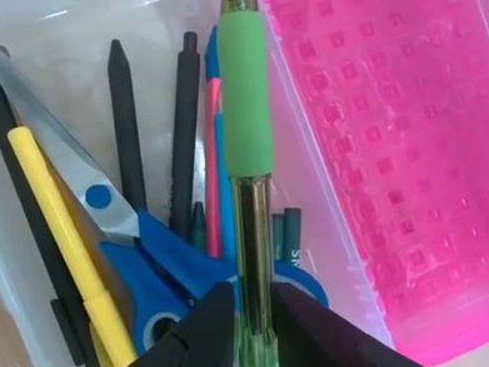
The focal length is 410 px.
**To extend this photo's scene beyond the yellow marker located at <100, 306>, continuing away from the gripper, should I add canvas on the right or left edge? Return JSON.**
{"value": "left"}

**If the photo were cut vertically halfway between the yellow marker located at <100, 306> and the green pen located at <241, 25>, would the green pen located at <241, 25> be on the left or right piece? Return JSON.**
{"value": "right"}

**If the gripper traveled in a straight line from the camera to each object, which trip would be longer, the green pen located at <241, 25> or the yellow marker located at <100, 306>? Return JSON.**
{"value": "the yellow marker"}

